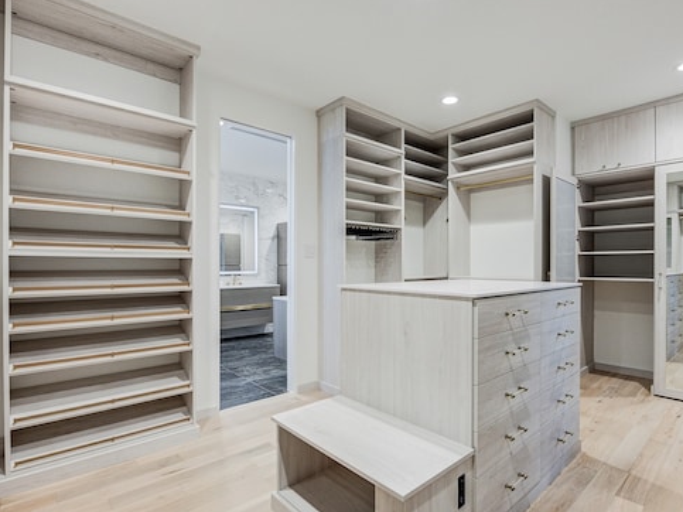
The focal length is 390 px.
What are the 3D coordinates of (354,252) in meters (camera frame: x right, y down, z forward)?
(0.14, -0.03, 3.95)

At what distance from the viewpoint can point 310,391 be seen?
3.59 meters

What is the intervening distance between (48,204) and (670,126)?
460 cm

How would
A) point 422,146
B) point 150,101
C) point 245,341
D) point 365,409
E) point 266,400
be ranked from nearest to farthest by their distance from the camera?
point 365,409
point 150,101
point 266,400
point 422,146
point 245,341

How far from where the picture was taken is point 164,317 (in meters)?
2.58

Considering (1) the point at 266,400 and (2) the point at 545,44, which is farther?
(1) the point at 266,400

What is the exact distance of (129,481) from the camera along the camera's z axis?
7.16 ft

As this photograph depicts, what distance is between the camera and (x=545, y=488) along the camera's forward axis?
1919 mm

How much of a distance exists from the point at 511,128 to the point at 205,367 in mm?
3575

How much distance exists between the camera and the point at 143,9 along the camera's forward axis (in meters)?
2.40

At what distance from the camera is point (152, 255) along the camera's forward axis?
253 centimetres

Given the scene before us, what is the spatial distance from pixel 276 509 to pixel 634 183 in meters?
4.22

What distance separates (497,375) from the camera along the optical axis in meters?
1.58

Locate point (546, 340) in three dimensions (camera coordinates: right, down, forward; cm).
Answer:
(106, 44, 193)

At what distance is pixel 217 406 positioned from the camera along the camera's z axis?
3.08 metres

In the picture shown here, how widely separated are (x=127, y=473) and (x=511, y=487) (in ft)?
6.77

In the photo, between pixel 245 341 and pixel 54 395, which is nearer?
pixel 54 395

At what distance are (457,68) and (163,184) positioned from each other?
90.1 inches

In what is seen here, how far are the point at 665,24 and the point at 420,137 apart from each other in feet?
7.59

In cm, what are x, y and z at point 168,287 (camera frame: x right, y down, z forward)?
(-111, 21, 263)

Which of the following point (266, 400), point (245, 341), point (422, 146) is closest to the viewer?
point (266, 400)

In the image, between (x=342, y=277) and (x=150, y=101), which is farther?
(x=342, y=277)

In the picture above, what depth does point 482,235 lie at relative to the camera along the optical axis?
4217 mm
